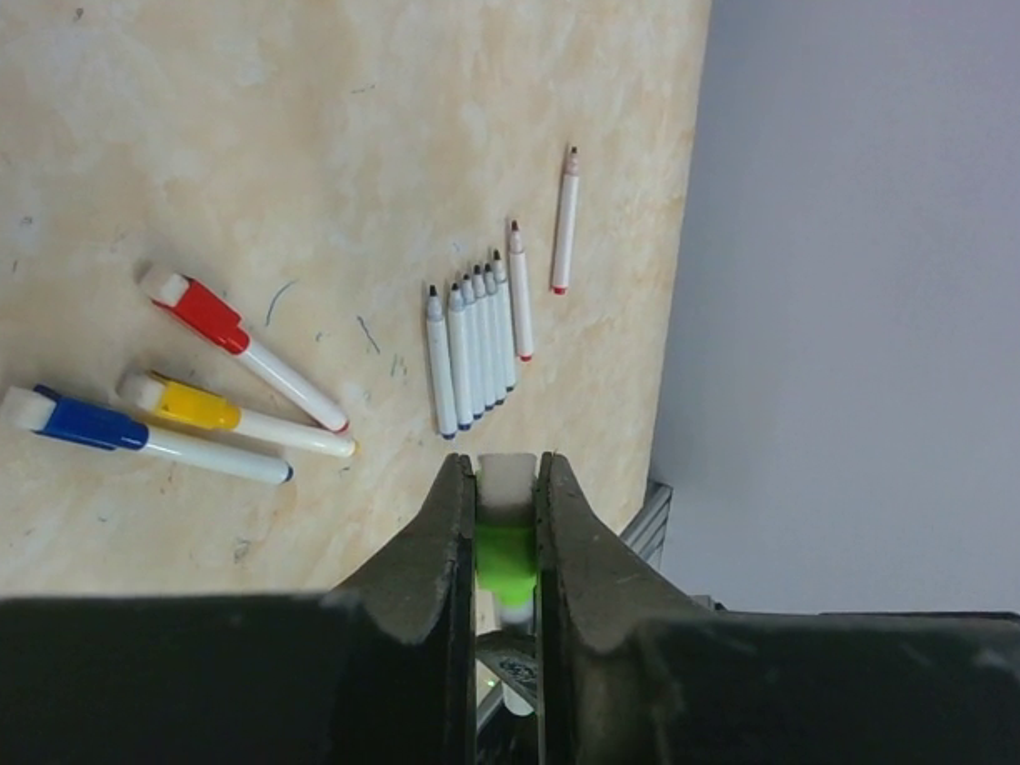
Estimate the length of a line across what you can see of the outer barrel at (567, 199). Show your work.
Physical span ≈ 8.6 cm
Edges: (559, 294), (573, 146)
Span in pixels = sqrt((573 - 559)^2 + (294 - 146)^2) = 149 px
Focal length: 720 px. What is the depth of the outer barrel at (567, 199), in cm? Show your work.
Distance = focal length * physical span / span in pixels = 720 * 8.6 / 149 = 41.6 cm
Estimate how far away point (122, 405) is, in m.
0.22
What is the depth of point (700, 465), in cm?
76.8
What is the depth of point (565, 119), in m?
0.40
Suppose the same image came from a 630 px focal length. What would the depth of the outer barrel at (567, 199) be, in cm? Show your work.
Distance = focal length * physical span / span in pixels = 630 * 8.6 / 149 = 36.4 cm
